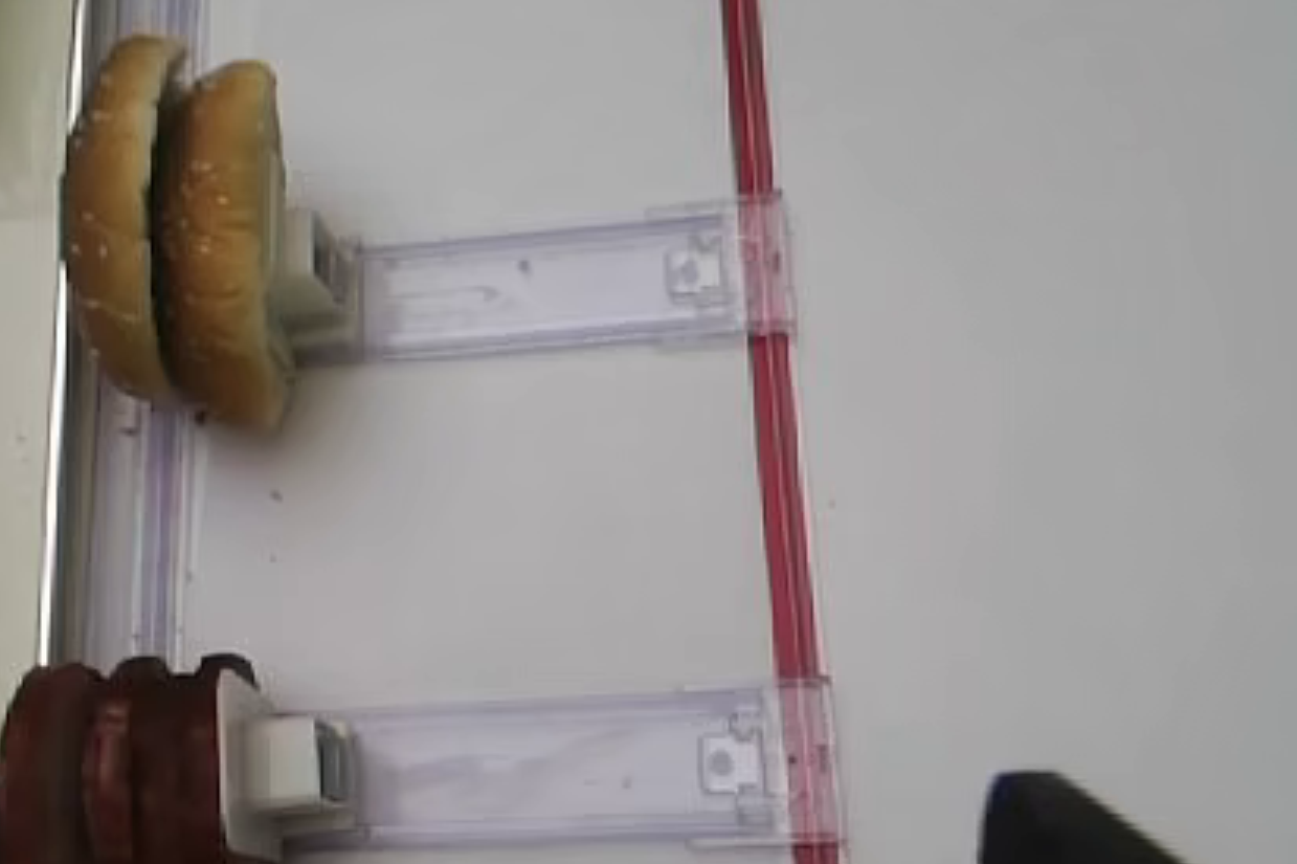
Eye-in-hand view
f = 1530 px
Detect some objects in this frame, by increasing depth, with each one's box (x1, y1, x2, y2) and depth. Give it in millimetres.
clear plastic rail: [298, 685, 823, 848], 368 mm
clear plastic rail: [305, 198, 791, 364], 407 mm

